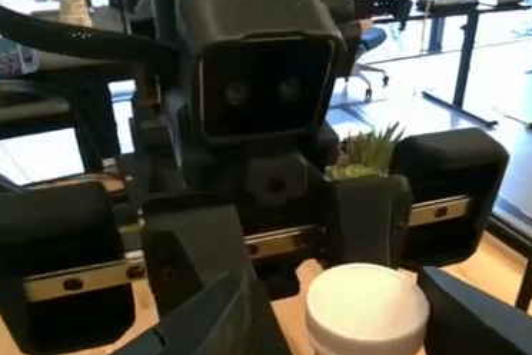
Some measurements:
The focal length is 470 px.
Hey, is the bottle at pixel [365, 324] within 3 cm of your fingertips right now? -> yes
